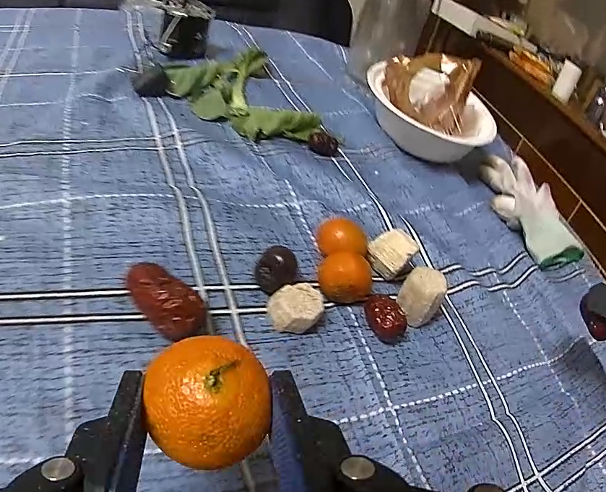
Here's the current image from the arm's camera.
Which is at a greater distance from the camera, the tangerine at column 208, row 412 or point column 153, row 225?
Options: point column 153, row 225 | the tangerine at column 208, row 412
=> point column 153, row 225
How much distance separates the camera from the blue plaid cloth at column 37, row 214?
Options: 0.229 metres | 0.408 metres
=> 0.229 metres
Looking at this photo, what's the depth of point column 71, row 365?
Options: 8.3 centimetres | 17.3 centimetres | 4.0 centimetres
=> 17.3 centimetres
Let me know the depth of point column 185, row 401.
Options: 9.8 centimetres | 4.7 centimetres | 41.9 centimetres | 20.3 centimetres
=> 9.8 centimetres
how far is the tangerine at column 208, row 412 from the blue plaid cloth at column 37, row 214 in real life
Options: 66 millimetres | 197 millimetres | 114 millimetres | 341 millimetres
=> 197 millimetres
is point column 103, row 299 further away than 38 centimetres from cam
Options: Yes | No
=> No
